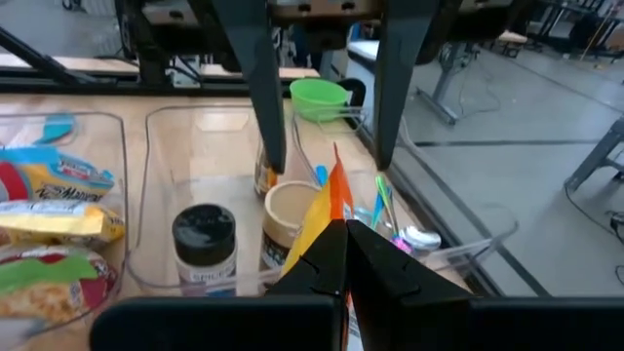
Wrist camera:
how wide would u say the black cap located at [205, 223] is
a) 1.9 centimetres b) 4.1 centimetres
b
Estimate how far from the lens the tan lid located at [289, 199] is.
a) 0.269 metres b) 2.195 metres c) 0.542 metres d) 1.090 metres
a
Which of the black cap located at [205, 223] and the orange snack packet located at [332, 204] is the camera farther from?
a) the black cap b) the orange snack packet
a
